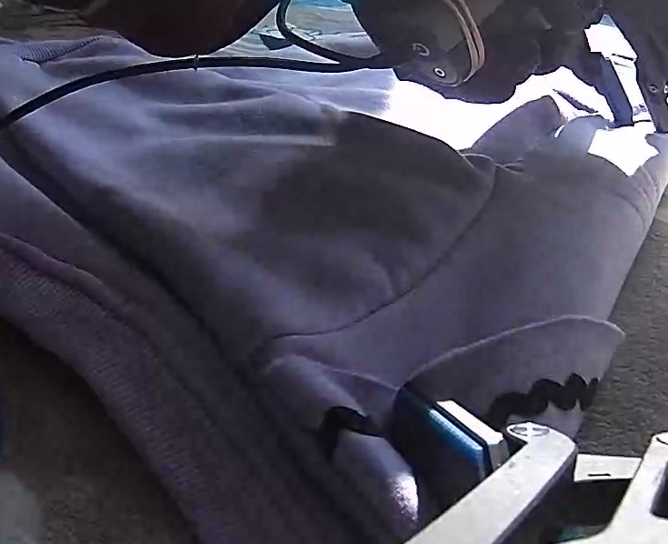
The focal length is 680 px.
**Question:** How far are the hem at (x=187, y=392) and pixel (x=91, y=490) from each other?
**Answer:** Approximately 3.3 cm

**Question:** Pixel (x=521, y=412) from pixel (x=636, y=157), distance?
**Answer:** Approximately 21.6 cm

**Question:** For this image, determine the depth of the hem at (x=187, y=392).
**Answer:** Approximately 15.6 cm

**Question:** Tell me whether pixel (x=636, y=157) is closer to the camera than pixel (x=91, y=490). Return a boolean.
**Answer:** False

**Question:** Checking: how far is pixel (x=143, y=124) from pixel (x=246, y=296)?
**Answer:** Approximately 11.7 cm

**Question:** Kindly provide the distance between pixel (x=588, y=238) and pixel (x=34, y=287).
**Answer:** Approximately 18.2 cm

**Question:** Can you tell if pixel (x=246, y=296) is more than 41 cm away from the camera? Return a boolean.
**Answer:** False

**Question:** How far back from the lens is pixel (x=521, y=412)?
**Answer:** Approximately 15.0 cm

